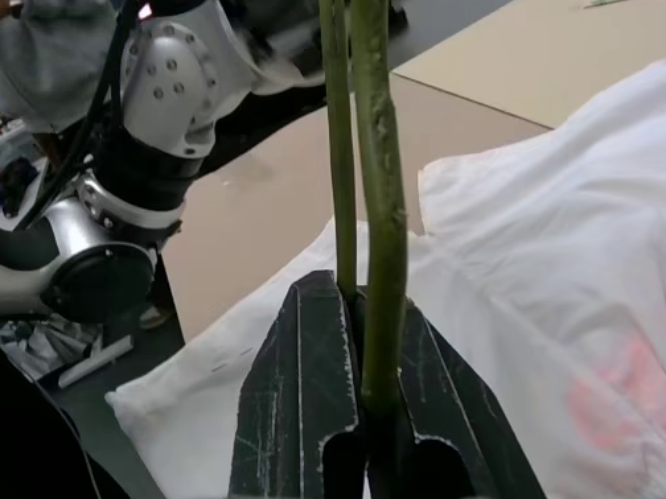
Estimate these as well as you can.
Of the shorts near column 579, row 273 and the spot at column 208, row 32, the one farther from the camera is the shorts near column 579, row 273.
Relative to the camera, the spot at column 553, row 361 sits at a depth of 28.6 centimeters.
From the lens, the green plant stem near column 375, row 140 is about 5.9 centimeters away.
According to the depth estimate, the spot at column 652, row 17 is 58.1 centimeters from the camera.
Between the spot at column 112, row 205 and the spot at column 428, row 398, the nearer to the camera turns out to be the spot at column 428, row 398.
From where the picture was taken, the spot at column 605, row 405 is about 25.7 centimeters away.
